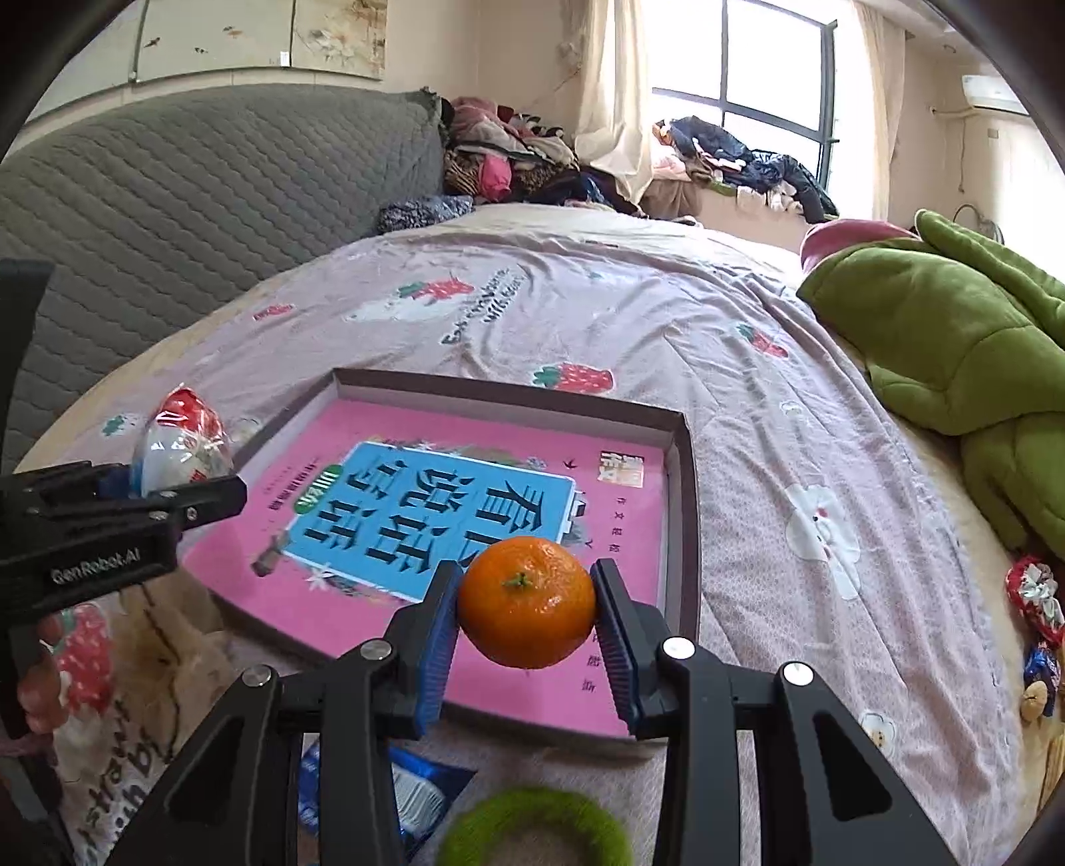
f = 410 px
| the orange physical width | 36mm |
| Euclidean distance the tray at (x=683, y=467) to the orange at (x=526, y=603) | 186mm |
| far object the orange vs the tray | the tray |
